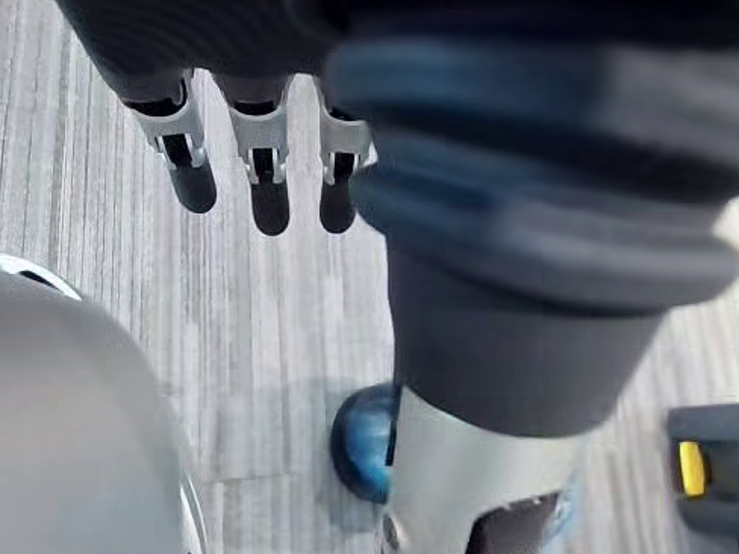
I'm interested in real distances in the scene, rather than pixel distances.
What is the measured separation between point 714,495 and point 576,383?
1.375m

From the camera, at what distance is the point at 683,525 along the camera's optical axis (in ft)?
3.554

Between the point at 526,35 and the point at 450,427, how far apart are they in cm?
5.2

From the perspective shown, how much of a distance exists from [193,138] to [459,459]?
126 mm

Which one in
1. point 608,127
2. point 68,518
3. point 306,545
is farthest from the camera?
point 306,545

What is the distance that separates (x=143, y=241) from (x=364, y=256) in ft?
1.053

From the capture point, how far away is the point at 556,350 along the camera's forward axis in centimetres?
6.0

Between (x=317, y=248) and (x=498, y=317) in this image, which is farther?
(x=317, y=248)

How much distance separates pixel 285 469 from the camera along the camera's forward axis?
57.7 centimetres

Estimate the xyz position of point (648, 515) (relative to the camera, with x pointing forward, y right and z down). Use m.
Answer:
(1.005, 0.615, 0.526)

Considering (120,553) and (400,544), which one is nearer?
(400,544)

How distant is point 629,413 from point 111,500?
3.745 ft

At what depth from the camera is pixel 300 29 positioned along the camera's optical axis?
67mm

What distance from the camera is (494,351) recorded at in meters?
0.062

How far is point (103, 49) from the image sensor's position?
3.37 inches

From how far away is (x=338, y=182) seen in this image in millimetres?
152

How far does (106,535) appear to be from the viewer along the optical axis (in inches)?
6.57

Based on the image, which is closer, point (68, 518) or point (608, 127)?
point (608, 127)

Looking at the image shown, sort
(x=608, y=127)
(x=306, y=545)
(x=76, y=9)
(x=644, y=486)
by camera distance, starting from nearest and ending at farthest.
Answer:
1. (x=608, y=127)
2. (x=76, y=9)
3. (x=306, y=545)
4. (x=644, y=486)

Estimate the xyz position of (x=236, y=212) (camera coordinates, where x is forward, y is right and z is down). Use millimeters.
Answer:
(627, -183, -88)

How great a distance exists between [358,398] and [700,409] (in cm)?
95.7

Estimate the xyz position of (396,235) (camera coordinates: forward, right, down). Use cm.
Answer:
(6.2, 0.4, -0.6)

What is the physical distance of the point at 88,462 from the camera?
0.172m
